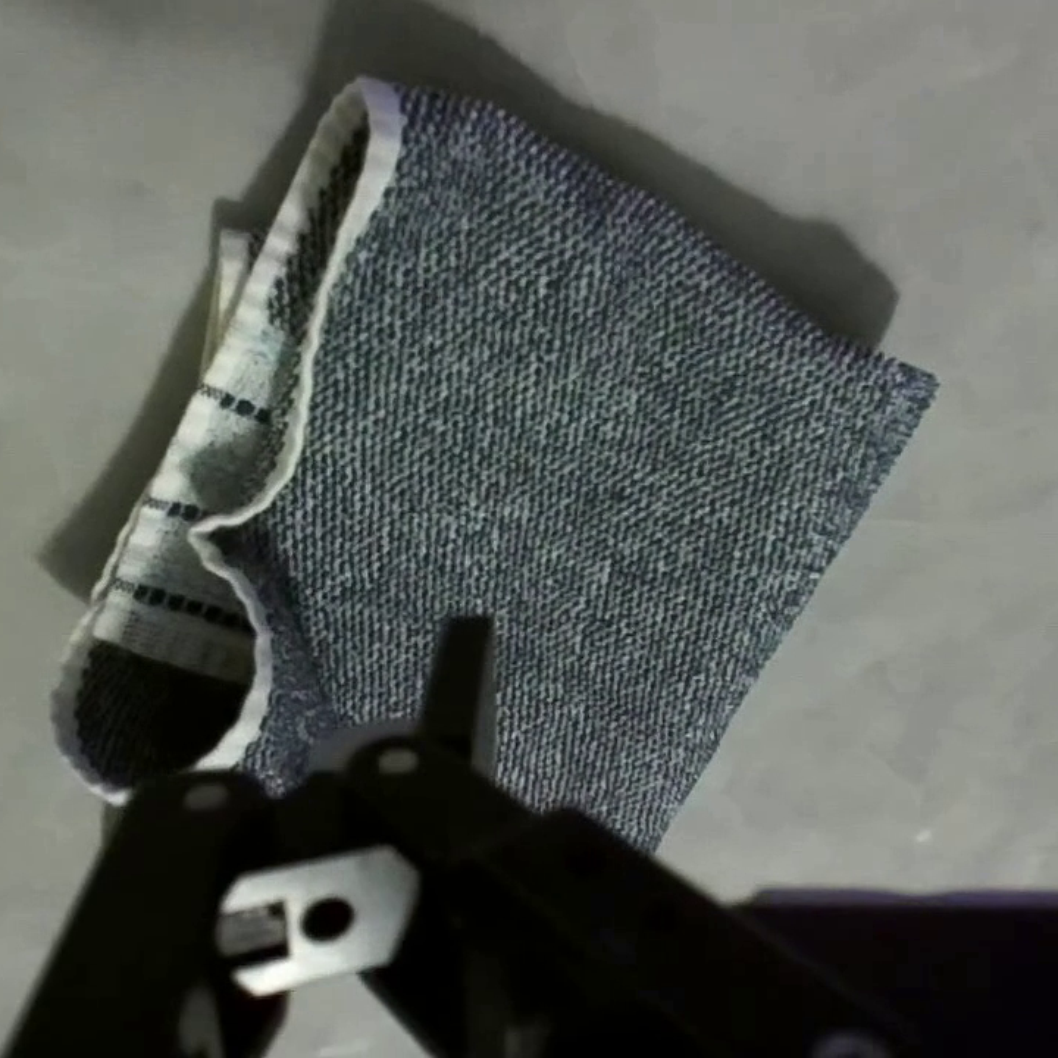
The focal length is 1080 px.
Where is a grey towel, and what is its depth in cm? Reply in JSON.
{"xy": [528, 428], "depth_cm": 30.8}
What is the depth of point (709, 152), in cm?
31.1
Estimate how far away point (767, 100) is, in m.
0.307
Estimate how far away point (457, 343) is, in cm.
28.9
